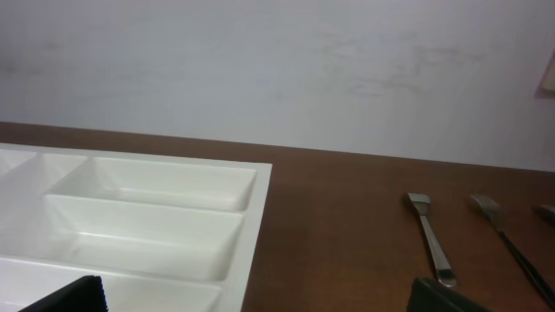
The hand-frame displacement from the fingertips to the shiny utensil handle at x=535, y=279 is 29.6 cm to the right, 16.6 cm down and 18.7 cm forward.
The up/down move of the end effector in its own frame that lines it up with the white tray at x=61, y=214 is 13.0 cm down.
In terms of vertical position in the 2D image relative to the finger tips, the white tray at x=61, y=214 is further up.
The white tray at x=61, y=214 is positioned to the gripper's left.
